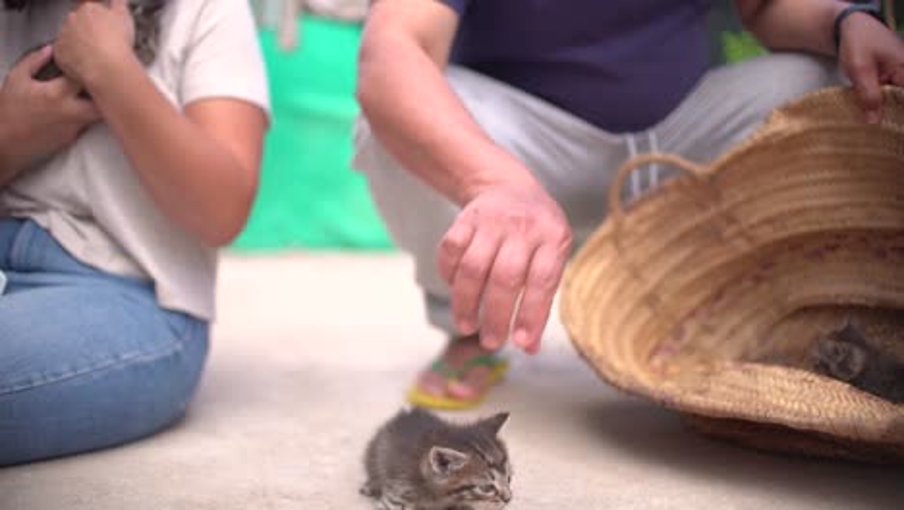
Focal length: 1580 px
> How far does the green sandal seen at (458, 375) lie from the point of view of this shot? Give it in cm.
About 233.5 centimetres from the camera.
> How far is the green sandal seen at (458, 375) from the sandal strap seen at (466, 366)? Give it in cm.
~2.2 centimetres
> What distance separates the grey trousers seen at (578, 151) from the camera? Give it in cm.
Roughly 231.3 centimetres from the viewpoint.
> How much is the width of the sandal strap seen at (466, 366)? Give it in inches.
I'd say 0.6 inches.
